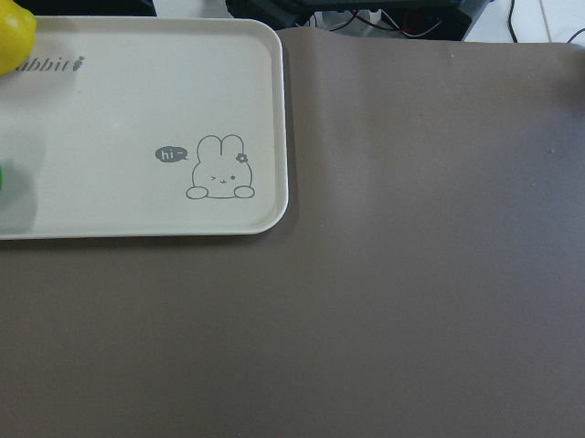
Comparing how far point (x=539, y=213) and point (x=87, y=416) are from the camera, the nearer is point (x=87, y=416).
From the lens, point (x=452, y=94) is about 42.6 centimetres away.
The depth at point (x=35, y=197) is 36.2 centimetres.
From the viewpoint of this photo, point (x=536, y=297) is 37.2 centimetres away.
The camera is separated from point (x=388, y=175) by 39.5 centimetres.
The camera sees point (x=198, y=259) at a depth of 35.9 centimetres.
